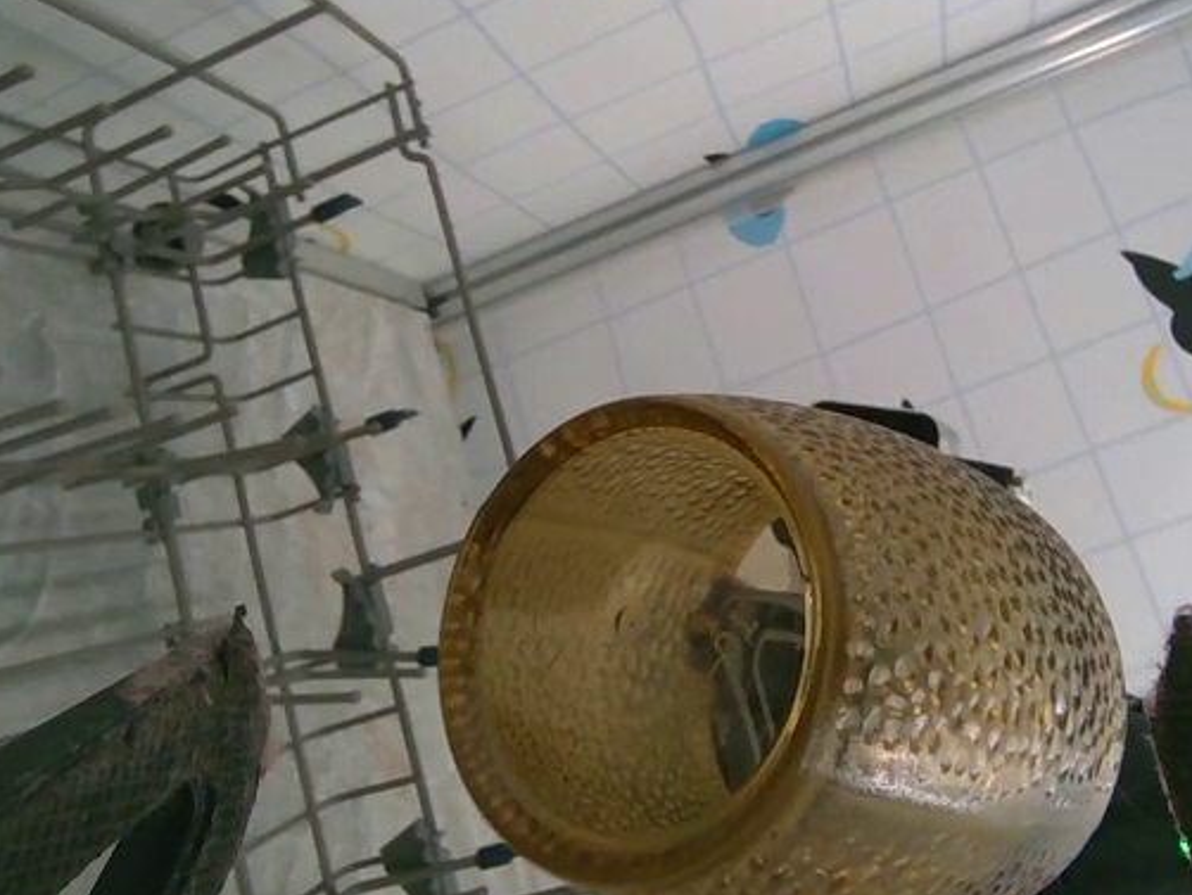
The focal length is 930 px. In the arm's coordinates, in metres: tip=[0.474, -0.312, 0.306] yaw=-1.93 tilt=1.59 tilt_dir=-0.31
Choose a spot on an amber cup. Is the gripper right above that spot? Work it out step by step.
Amber cup: at (1012, 673)
Spot straight below the gripper: (514, 736)
Error right in the picture ≈ 0.020 m
Error up in the picture ≈ 0.006 m
Picture right, in the arm's axes = (cos(yaw), sin(yaw)) = (cos(-1.93), sin(-1.93)) = (-0.352, -0.936)
Picture up, in the arm's axes = (-sin(yaw), cos(yaw)) = (0.936, -0.352)
Move = error right × picture right + error up × picture up = 0.020 × (-0.352, -0.936) + 0.006 × (0.936, -0.352) = (-0.001, -0.021) m
Target = tip + move = (0.474, -0.312) + (-0.001, -0.021) = (0.473, -0.333) m
Length of the move = √((-0.001)² + (-0.021)²) = 0.021 m
Lined up (within 0.02 m)? 0.021 ≥ 0.02, so no
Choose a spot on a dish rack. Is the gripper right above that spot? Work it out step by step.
Dish rack: at (184, 214)
Spot straight below the gripper: (514, 736)
Error right in the picture ≈ -0.052 m
Error up in the picture ≈ 0.352 m
Picture right, in the arm's axes = (cos(yaw), sin(yaw)) = (cos(-1.93), sin(-1.93)) = (-0.352, -0.936)
Picture up, in the arm's axes = (-sin(yaw), cos(yaw)) = (0.936, -0.352)
Move = error right × picture right + error up × picture up = -0.052 × (-0.352, -0.936) + 0.352 × (0.936, -0.352) = (0.348, -0.075) m
Target = tip + move = (0.474, -0.312) + (0.348, -0.075) = (0.822, -0.387) m
Length of the move = √(0.348² + (-0.075)²) = 0.356 m
Lined up (within 0.02 m)? 0.356 ≥ 0.02, so no
